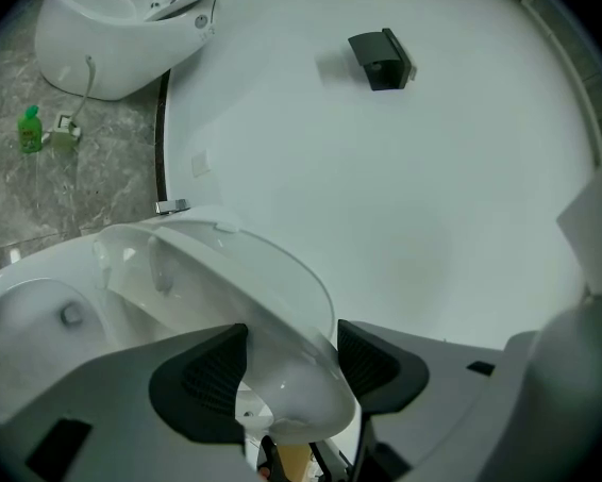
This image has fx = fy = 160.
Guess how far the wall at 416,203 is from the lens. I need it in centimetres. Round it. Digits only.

40

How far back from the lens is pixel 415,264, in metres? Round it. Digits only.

0.43

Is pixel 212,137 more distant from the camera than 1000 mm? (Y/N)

N

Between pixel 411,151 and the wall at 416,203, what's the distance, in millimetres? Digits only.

150

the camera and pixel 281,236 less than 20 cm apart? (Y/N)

N

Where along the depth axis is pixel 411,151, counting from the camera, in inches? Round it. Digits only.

15

